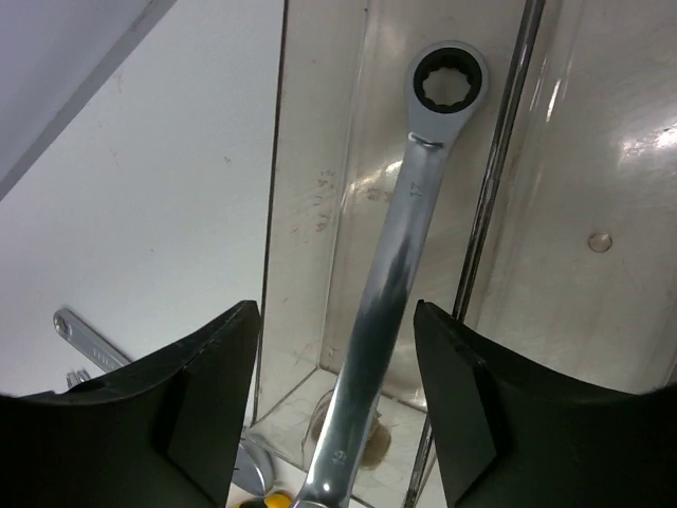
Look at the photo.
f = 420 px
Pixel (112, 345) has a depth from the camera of 34.5 centimetres.
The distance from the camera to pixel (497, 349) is 9.5 centimetres.
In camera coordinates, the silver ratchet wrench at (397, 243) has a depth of 16.6 centimetres.
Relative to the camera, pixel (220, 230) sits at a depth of 25.7 centimetres.
